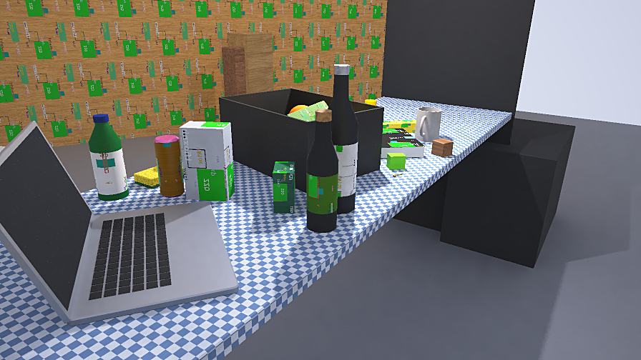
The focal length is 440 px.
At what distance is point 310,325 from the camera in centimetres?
156.5

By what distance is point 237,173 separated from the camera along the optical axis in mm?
1135

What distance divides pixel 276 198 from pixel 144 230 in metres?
0.259

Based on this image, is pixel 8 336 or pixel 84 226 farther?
pixel 84 226

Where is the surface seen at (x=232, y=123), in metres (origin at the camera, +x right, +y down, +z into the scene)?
(-0.242, -0.156, 1.196)

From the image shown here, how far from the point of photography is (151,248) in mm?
748

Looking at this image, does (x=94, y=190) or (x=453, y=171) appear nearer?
(x=94, y=190)

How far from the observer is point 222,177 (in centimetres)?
94.9

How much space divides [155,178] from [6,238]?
52.2 centimetres

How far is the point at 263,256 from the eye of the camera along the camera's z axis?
754 mm

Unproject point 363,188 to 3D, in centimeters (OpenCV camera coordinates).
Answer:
(10.5, 2.0, 105.5)

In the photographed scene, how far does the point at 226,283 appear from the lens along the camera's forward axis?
2.155 ft

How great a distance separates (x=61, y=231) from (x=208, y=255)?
225mm

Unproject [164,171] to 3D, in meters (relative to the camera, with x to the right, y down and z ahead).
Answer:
(-0.341, -0.020, 0.958)

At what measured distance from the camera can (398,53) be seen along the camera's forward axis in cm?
209.9

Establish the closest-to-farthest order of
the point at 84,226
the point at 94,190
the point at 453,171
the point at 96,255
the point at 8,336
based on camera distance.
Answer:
the point at 8,336, the point at 96,255, the point at 84,226, the point at 94,190, the point at 453,171

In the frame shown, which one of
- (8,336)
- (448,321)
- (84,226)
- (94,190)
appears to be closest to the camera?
(8,336)

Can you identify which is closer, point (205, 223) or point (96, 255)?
point (96, 255)

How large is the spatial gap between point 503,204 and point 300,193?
1244 mm

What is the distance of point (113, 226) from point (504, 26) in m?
1.681

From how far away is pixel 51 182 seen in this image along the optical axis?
0.723 m

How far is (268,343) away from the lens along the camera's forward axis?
1.478 meters

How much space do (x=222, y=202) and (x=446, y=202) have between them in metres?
1.376
